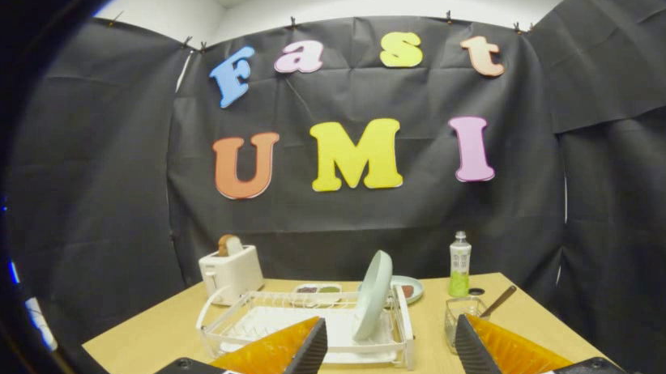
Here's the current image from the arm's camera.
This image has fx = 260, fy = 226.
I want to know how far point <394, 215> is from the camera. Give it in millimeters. 923 millimeters
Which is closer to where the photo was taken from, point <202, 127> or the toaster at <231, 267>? the toaster at <231, 267>
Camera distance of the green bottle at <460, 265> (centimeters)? 60.5 centimeters
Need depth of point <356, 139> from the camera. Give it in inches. 38.3 inches
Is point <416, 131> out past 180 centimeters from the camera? no
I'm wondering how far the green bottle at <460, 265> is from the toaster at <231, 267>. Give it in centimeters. 63.7 centimeters
